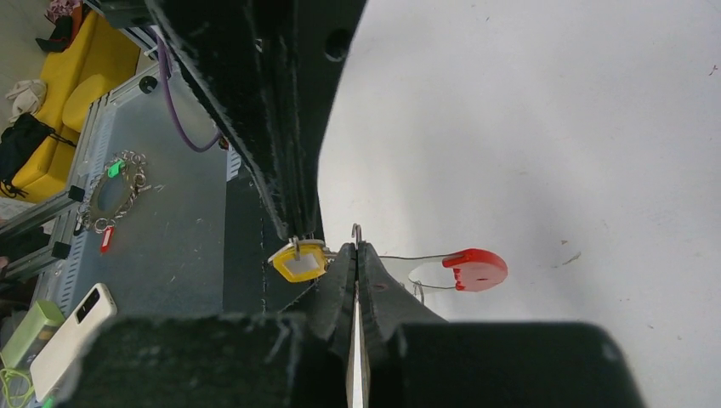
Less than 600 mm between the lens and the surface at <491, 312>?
yes
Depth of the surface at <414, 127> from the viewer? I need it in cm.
44.7 cm
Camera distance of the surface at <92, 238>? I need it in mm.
664 mm
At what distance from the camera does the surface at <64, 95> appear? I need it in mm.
2239 mm
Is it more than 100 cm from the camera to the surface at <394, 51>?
no
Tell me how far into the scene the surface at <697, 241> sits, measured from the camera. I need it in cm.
28.5 cm
